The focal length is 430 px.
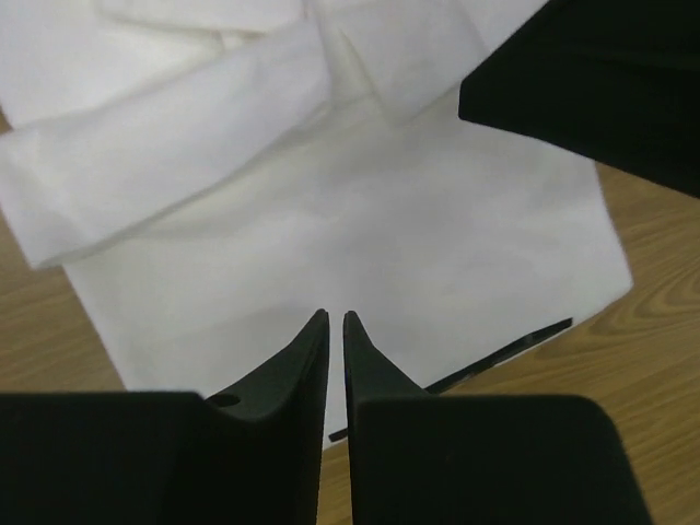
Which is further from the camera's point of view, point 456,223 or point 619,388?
point 619,388

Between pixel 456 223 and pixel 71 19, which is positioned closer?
pixel 71 19

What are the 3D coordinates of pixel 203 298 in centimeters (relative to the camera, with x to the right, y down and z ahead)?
(-6.4, 1.3, 18.4)

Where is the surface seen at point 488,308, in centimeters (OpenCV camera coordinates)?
(6.8, 2.1, 21.4)

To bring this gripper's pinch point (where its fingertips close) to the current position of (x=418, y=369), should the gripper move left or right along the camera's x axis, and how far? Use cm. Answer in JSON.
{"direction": "right", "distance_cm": 3.8}

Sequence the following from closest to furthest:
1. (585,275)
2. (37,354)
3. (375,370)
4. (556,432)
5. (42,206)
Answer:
(556,432) → (375,370) → (42,206) → (37,354) → (585,275)

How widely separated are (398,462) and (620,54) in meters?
0.106

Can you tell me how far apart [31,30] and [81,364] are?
0.129 metres

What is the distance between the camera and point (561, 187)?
0.207 m

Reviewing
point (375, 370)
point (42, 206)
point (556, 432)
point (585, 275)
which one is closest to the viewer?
point (556, 432)

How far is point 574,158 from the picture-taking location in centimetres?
20.5

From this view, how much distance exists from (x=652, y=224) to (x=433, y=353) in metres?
0.137

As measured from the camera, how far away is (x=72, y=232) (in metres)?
0.148

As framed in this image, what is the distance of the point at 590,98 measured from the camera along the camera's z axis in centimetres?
10.5

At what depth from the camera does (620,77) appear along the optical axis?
98mm

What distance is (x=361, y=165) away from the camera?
0.613ft

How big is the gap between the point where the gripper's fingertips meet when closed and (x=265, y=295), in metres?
0.051

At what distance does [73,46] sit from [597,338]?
27.6 centimetres

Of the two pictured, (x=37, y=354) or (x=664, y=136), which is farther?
(x=37, y=354)

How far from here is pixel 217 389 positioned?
0.623 feet

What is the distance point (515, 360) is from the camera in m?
0.222

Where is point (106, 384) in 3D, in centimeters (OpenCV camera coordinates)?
(-10.5, 5.0, 18.1)

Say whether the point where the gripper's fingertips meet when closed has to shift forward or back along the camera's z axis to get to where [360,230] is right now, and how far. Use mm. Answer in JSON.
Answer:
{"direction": "forward", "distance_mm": 44}

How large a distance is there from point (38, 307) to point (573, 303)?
248 mm

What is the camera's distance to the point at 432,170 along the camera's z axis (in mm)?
195

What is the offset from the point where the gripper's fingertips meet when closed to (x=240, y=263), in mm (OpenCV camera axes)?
(-42, -21, 36)

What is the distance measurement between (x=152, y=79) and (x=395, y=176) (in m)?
0.105
